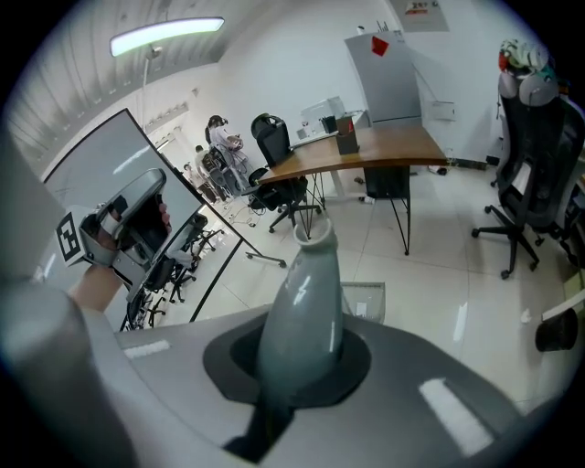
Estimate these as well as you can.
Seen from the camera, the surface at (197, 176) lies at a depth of three hundred forty-seven centimetres.
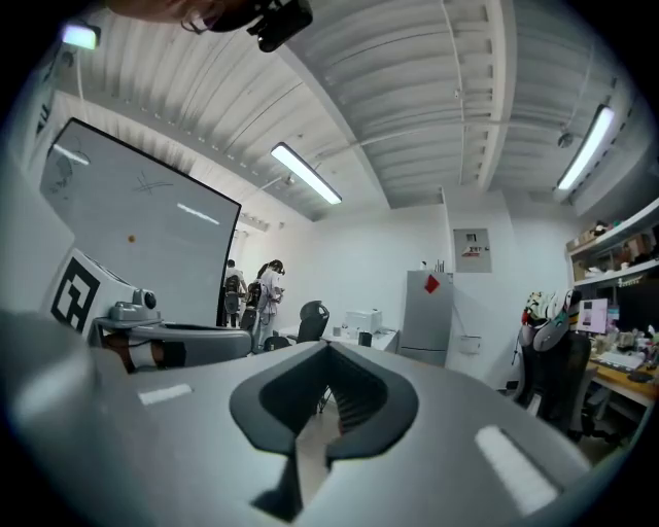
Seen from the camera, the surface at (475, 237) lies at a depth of one hundred sixty-one centimetres.
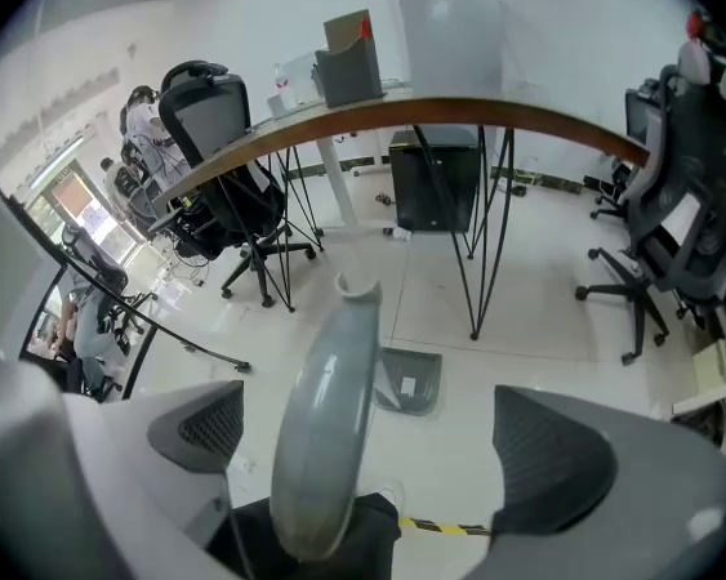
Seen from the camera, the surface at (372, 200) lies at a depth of one hundred forty-three centimetres.
